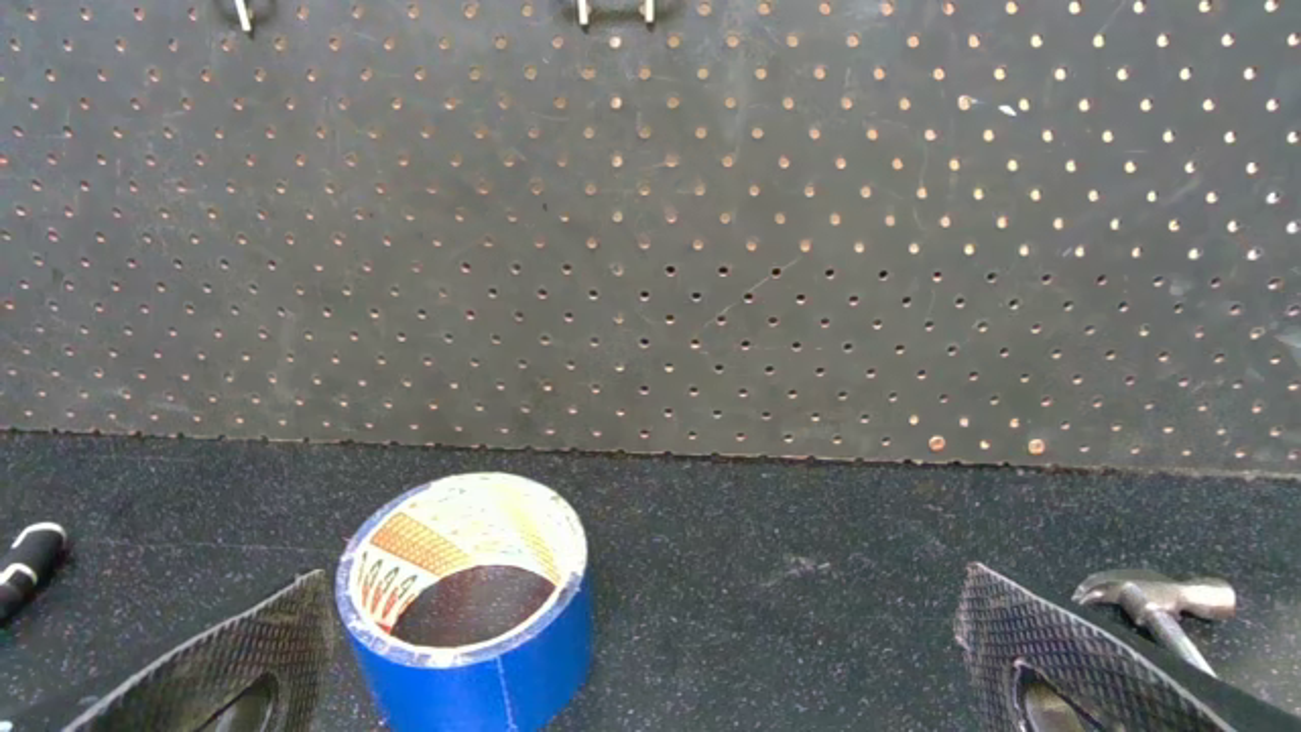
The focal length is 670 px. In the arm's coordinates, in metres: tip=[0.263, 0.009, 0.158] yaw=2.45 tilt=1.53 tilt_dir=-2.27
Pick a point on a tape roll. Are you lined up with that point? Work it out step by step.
Tape roll: at (472, 598)
Where the gripper would land if lowered straight down: below the picture
Gap right in the picture ≈ -0.078 m
Gap up in the picture ≈ 0.125 m
Picture right, in the arm's axes = (cos(yaw), sin(yaw)) = (cos(2.45), sin(2.45)) = (-0.770, 0.638)
Picture up, in the arm's axes = (-sin(yaw), cos(yaw)) = (-0.638, -0.770)
Move = gap right × picture right + gap up × picture up = -0.078 × (-0.770, 0.638) + 0.125 × (-0.638, -0.770) = (-0.020, -0.146) m
Target = tip + move = (0.263, 0.009) + (-0.020, -0.146) = (0.243, -0.137) m
Distance to move = √((-0.020)² + (-0.146)²) = 0.147 m
Lined up (within 0.02 m)? 0.147 ≥ 0.02, so no
